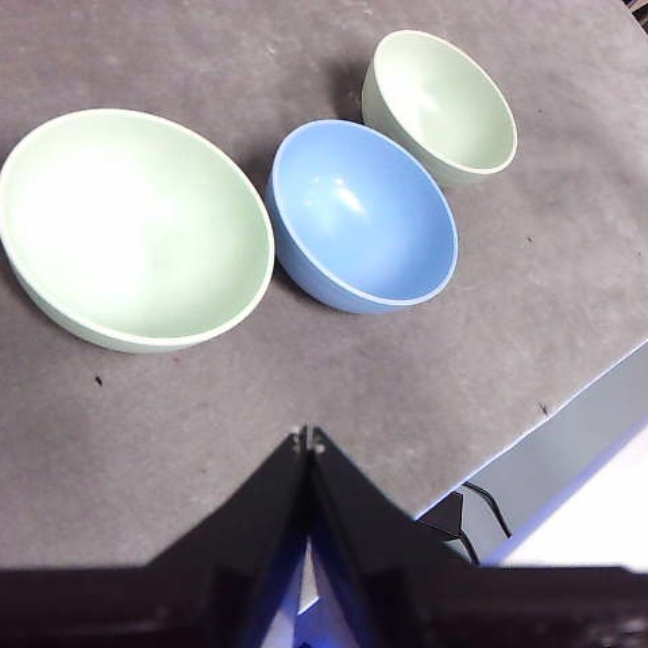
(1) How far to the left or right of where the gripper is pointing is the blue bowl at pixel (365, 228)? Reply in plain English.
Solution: Compared with the fingertips, the blue bowl at pixel (365, 228) sits off to the side by 42 millimeters to the right.
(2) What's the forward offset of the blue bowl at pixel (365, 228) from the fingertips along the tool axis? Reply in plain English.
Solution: The axial distance from the jaws to the blue bowl at pixel (365, 228) is 322 millimeters.
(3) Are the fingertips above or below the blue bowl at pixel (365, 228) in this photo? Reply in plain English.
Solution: The fingertips appear below the blue bowl at pixel (365, 228) in the photo.
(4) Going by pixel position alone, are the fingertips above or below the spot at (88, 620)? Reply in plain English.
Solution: In the shot, the fingertips are above the spot at (88, 620).
